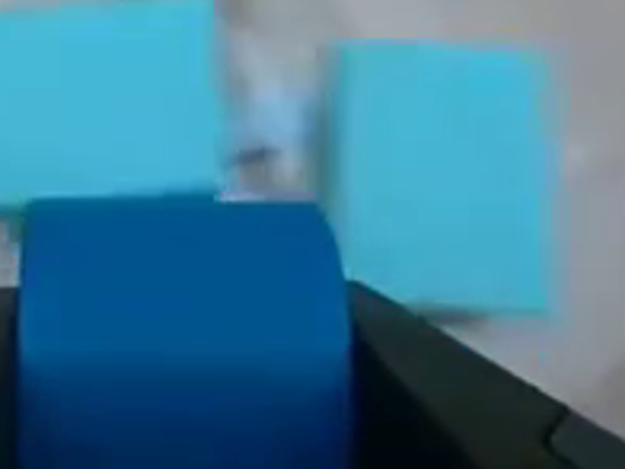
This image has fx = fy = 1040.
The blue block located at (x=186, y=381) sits 9 cm from the camera.
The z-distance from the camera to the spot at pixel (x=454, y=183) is 14 cm.
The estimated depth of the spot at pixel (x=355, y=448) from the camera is 9 cm.
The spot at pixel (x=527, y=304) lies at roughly 14 cm from the camera.
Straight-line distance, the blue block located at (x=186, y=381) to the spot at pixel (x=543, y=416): 3 cm.
